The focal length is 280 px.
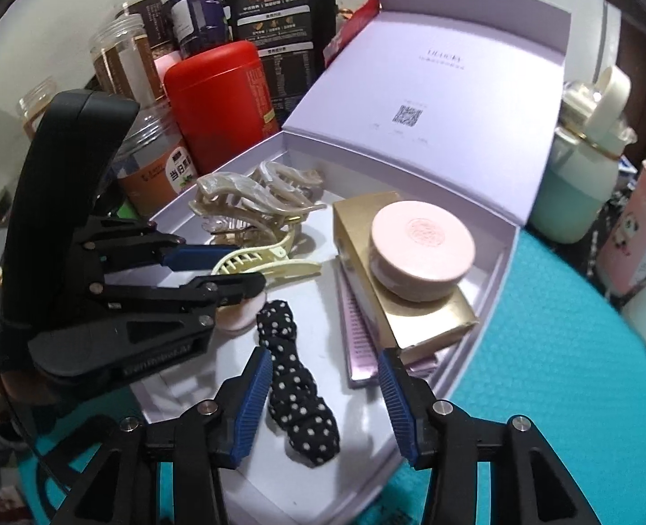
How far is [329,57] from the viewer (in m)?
0.232

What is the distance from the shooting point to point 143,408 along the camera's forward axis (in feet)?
0.323

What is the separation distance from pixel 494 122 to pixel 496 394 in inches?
7.52

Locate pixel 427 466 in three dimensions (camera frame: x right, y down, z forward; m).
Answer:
(0.030, 0.058, 0.059)

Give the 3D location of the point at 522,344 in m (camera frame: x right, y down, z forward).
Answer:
(0.141, 0.055, 0.152)

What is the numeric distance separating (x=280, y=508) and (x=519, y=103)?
1.057 feet

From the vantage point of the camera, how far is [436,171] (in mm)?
173

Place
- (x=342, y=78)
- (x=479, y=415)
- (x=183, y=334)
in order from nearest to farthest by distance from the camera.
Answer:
(x=183, y=334)
(x=479, y=415)
(x=342, y=78)

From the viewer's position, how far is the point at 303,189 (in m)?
0.219

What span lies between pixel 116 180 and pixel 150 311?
7.79 inches

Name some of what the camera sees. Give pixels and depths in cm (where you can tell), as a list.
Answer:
- polka-dot scrunchie (298, 404): 12.8 cm
- mint bottle (573, 184)
- open lilac box (501, 261)
- red tin (219, 104): 21.1 cm
- pale yellow hair clip (263, 261): 18.4 cm
- pink round jar (421, 247): 11.4 cm

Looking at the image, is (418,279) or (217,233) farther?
(217,233)

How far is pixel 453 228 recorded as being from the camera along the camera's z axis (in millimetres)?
120

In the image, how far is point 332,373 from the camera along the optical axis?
0.158m

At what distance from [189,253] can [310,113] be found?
0.548ft

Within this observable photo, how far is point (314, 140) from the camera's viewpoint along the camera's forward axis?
225mm

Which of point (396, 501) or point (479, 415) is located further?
point (479, 415)

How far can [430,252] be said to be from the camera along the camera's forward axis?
0.112 metres
